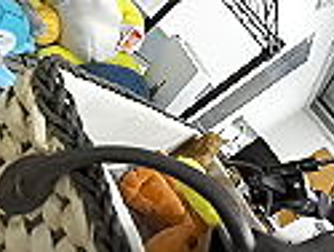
**Question:** So how far away from us is the point at x=316, y=90 in this picture? Give it in metres. A rough figure will do. Format: JSON
**Answer:** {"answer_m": 3.0}

**Question:** What's the camera's distance to the point at x=71, y=25? Give it in metres. A rough figure will do. Format: JSON
**Answer:** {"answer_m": 0.5}

**Question:** hey which is further back, the point at x=306, y=76 or the point at x=300, y=57
Format: JSON
**Answer:** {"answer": "point at x=306, y=76"}

**Question:** Say whether the point at x=306, y=79 is located less than 1 m from the camera that shot this. Format: JSON
**Answer:** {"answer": false}

**Question:** Is the point at x=295, y=57 more than 1 m from where the picture was taken? Format: JSON
**Answer:** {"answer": true}

**Question:** What is the distance between the camera and the point at x=290, y=90? Give it in metres. A rough figure will do. Format: JSON
**Answer:** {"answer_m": 2.5}

**Question:** Taking depth into account, what's the distance between the point at x=71, y=25 and the point at x=316, y=90? Give it in metres. A rough figure will do. Format: JSON
**Answer:** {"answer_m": 3.3}

